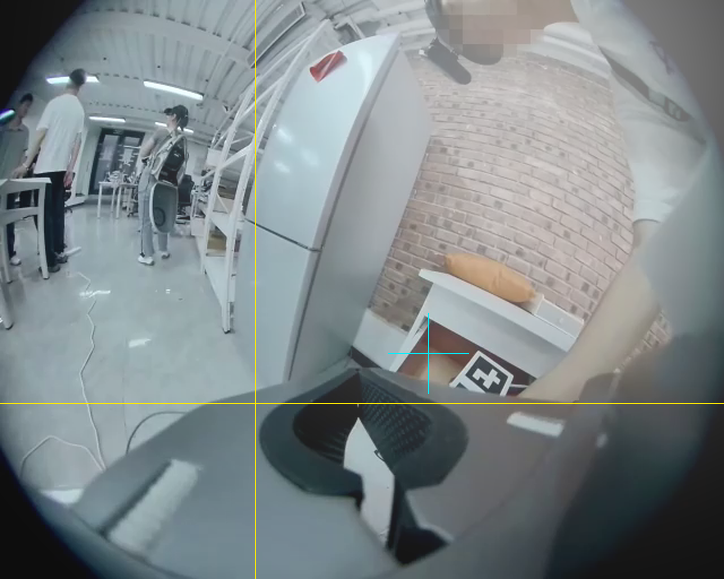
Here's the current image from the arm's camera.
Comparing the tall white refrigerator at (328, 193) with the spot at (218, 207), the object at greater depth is the spot at (218, 207).
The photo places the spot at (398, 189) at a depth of 27 inches.
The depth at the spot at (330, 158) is 15 inches.
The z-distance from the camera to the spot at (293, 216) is 19 inches.
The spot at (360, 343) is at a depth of 43 inches.
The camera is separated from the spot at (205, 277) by 52 inches.
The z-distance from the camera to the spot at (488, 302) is 9 inches.
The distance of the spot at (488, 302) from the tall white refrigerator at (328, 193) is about 17 inches.
